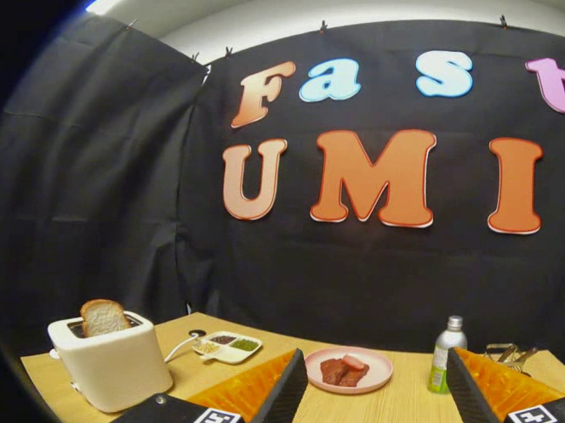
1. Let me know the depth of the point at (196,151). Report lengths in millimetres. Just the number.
1282
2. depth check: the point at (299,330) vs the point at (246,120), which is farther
point at (246,120)
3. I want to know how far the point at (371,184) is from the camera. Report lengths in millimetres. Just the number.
768
